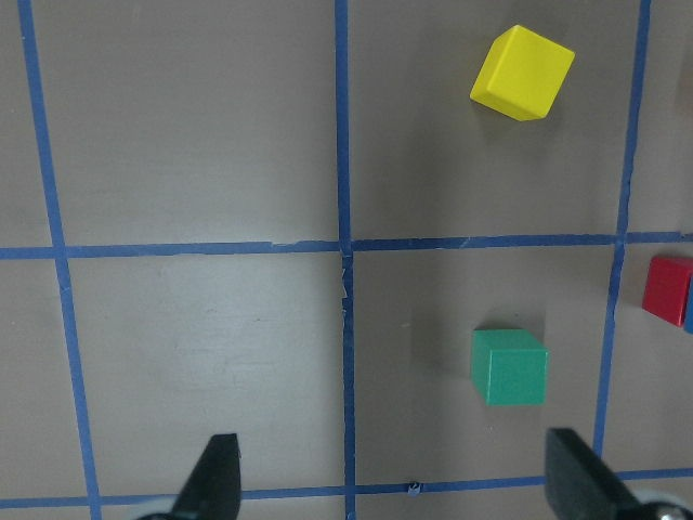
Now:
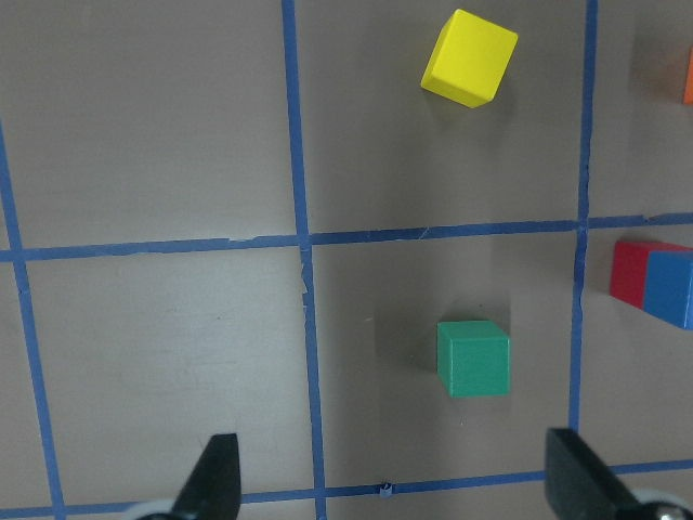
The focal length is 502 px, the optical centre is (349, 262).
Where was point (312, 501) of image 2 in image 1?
[342, 497]
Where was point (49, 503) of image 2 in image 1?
[84, 493]
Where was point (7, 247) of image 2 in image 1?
[49, 244]
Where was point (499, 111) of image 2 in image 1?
[546, 124]
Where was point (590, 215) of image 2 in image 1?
[629, 230]
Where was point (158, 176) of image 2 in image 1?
[204, 178]
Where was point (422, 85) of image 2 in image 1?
[473, 96]
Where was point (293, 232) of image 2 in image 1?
[336, 238]
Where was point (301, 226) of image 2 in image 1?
[344, 233]
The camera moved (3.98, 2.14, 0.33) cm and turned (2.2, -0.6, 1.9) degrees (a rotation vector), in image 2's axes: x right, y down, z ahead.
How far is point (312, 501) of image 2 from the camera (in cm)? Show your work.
Same point in image 1: (342, 497)
Lens distortion: small
With the camera's turn undone = (342, 497) rotated by (-2.2, 0.6, -1.9) degrees = (355, 521)
Disparity in x = 355 - 312 = 43 px
Pixels from centre = 355 - 349 = 6 px
Depth = (focal length * move right - pixels from centre * move ahead) / disparity = (502 * 3.98 - 6 * 0.33) / 43 = (1997.96 - 1.98) / 43 = 1995.98 / 43 = 46.4 cm
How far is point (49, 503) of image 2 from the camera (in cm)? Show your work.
Same point in image 1: (84, 493)
Lens distortion: small
With the camera's turn undone = (84, 493) rotated by (-2.2, 0.6, -1.9) degrees = (94, 524)
Disparity in x = 94 - 49 = 45 px
Pixels from centre = 94 - 349 = -255 px
Depth = (focal length * move right - pixels from centre * move ahead) / disparity = (502 * 3.98 - (-255) * 0.33) / 45 = (1997.96 - (-84.15)) / 45 = 2082.11 / 45 = 46.3 cm
